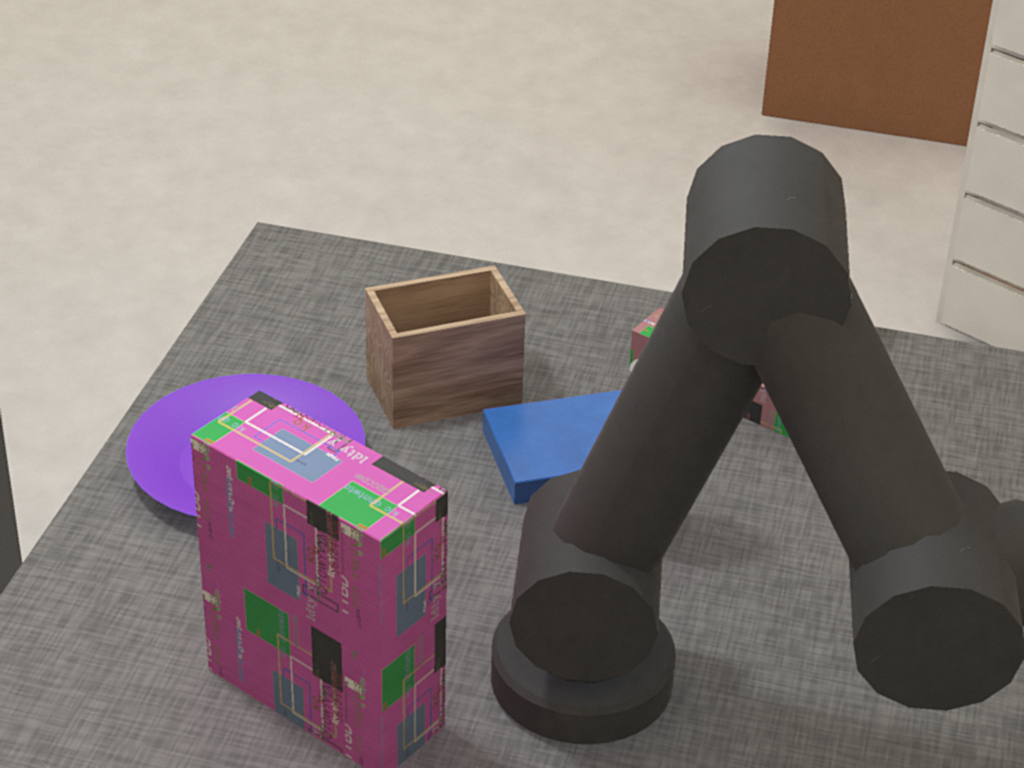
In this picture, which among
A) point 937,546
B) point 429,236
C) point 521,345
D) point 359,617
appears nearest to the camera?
point 937,546

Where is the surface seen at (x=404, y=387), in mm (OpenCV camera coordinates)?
(-85, 3, 1669)

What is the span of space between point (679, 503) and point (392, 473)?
0.592ft

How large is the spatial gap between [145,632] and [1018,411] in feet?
2.396

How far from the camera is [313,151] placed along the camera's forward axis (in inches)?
141.42

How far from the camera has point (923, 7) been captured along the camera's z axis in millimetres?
3539

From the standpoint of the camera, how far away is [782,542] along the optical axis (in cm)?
159.2

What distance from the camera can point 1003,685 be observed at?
1207 millimetres

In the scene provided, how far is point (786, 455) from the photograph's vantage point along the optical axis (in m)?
1.677

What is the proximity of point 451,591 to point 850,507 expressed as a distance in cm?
40.9

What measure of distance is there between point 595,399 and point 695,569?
19.1 centimetres

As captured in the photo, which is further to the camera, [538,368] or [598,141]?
[598,141]

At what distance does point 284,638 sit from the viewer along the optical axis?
4.540ft

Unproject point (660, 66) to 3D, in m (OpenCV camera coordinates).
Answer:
(0.272, -0.581, 3.874)

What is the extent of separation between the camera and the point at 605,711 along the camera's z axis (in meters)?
1.399

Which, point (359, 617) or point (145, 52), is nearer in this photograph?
point (359, 617)

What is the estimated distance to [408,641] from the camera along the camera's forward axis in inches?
52.79
